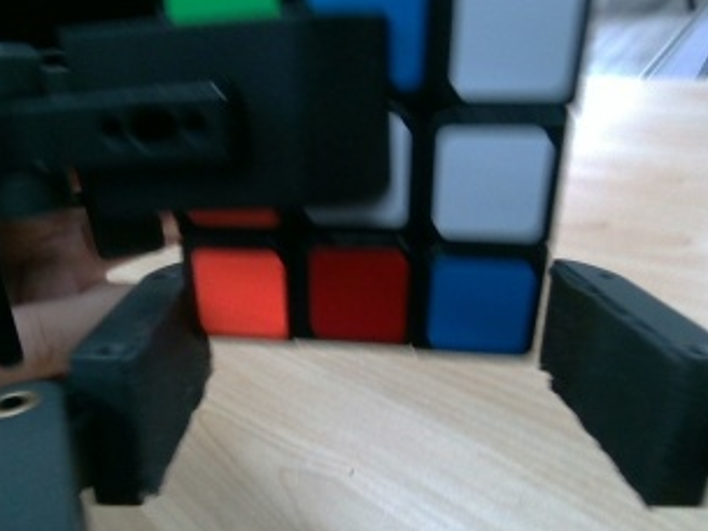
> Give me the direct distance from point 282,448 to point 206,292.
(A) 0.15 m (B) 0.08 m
A
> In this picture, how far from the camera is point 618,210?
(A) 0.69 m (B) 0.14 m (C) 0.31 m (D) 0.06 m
C
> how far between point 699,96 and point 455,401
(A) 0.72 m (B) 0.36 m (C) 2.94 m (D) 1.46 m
B
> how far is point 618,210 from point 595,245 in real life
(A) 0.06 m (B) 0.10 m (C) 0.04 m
C
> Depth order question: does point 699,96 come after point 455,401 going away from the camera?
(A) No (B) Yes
B
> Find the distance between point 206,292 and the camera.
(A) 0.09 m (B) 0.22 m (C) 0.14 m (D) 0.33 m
A
